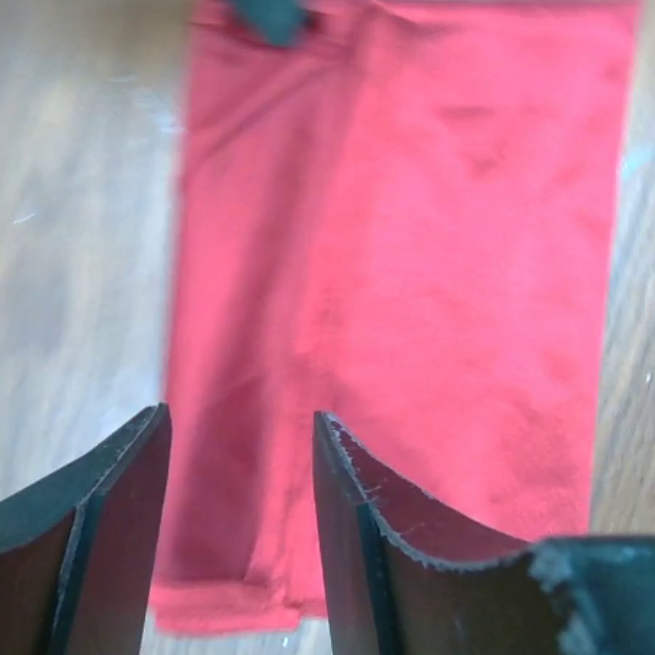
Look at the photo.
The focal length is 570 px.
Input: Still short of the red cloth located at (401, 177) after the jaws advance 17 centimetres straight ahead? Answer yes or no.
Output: No
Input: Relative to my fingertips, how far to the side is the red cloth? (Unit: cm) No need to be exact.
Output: Right 6 centimetres
